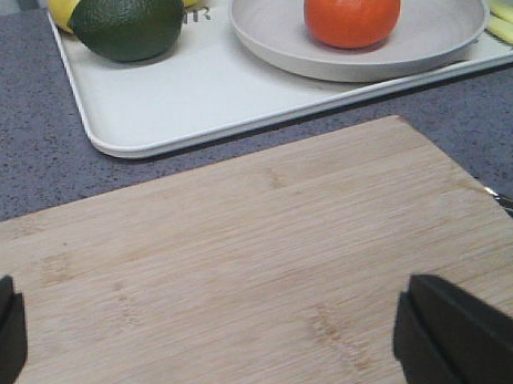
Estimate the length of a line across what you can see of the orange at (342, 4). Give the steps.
Real size ≈ 6.8 cm
Endpoints: (304, 4), (399, 4)
Size in the image = 399 − 304 = 95 px
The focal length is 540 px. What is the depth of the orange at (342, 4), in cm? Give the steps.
Distance from the camera = focal length × real size ÷ size in the image = 540 × 6.8 ÷ 95 = 38.7 cm
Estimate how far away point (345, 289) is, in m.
0.244
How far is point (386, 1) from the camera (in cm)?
39.1
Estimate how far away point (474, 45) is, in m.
0.431
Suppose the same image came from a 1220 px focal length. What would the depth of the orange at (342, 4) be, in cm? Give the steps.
Distance from the camera = focal length × real size ÷ size in the image = 1220 × 6.8 ÷ 95 = 87.3 cm
